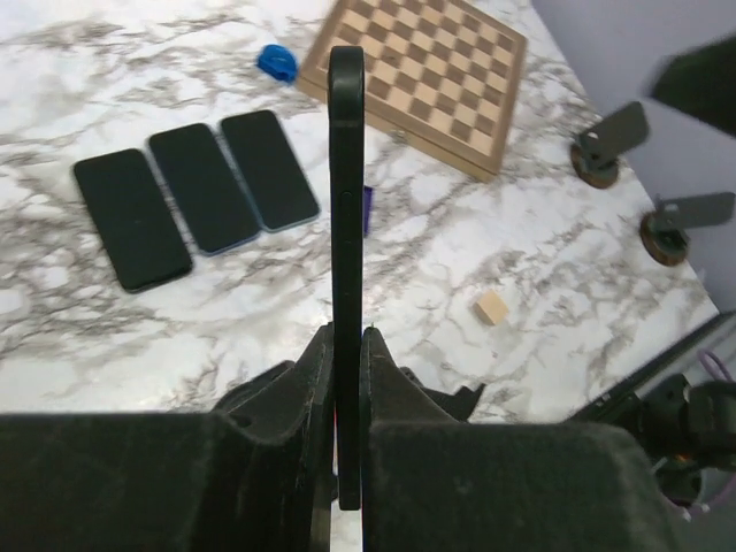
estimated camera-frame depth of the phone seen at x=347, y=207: 10.4 cm
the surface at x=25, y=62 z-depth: 46.7 cm
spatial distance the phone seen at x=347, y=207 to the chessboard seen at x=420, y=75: 57.7 cm
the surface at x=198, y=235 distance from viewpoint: 46.1 cm
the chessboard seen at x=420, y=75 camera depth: 61.2 cm
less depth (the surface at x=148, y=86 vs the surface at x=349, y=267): The surface at x=349, y=267
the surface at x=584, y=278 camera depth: 62.8 cm
